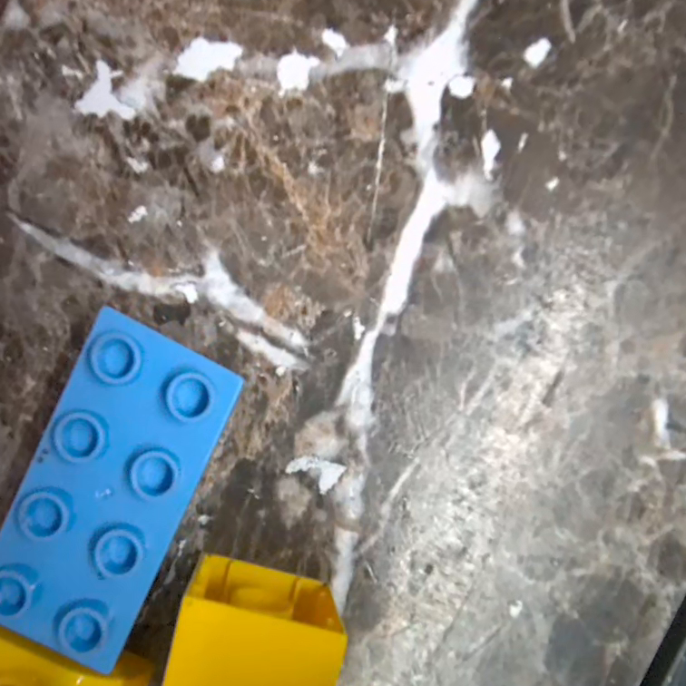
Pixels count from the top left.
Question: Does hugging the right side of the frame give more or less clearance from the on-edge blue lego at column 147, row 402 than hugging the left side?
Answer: more

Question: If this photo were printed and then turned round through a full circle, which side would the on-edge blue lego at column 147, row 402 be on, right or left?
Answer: left

